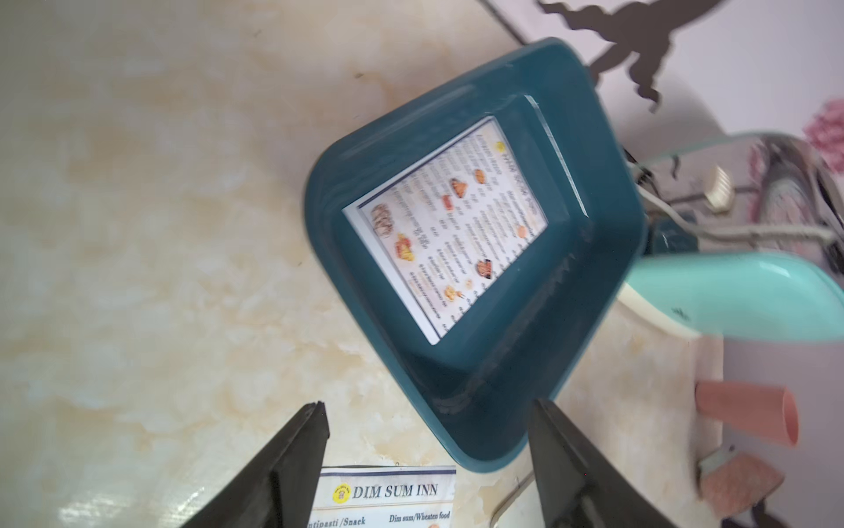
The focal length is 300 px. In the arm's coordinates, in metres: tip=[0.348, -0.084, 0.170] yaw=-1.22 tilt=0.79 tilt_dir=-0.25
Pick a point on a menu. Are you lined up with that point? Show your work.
Menu: at (452, 218)
Going straight down, the gripper lands at: (325, 353)
Offset right in the picture ≈ 0.118 m
Offset up in the picture ≈ 0.116 m
Picture right, in the arm's axes = (cos(yaw), sin(yaw)) = (cos(-1.22), sin(-1.22)) = (0.344, -0.939)
Picture up, in the arm's axes = (-sin(yaw), cos(yaw)) = (0.939, 0.344)
Move = offset right * picture right + offset up * picture up = 0.118 * (0.344, -0.939) + 0.116 * (0.939, 0.344) = (0.150, -0.071) m
New position = tip + move = (0.348, -0.084) + (0.150, -0.071) = (0.498, -0.155) m
Distance to move = sqrt(0.150^2 + (-0.071)^2) = 0.166 m
Lined up (within 0.02 m)? 0.166 >= 0.02, so no
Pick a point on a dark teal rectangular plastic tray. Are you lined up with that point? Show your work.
Dark teal rectangular plastic tray: at (502, 360)
Going straight down, the gripper lands at: (325, 353)
Offset right in the picture ≈ 0.175 m
Offset up in the picture ≈ -0.017 m
Picture right, in the arm's axes = (cos(yaw), sin(yaw)) = (cos(-1.22), sin(-1.22)) = (0.344, -0.939)
Picture up, in the arm's axes = (-sin(yaw), cos(yaw)) = (0.939, 0.344)
Move = offset right * picture right + offset up * picture up = 0.175 * (0.344, -0.939) + (-0.017) * (0.939, 0.344) = (0.044, -0.170) m
New position = tip + move = (0.348, -0.084) + (0.044, -0.170) = (0.392, -0.254) m
Distance to move = sqrt(0.044^2 + (-0.170)^2) = 0.176 m
Lined up (within 0.02 m)? 0.176 >= 0.02, so no
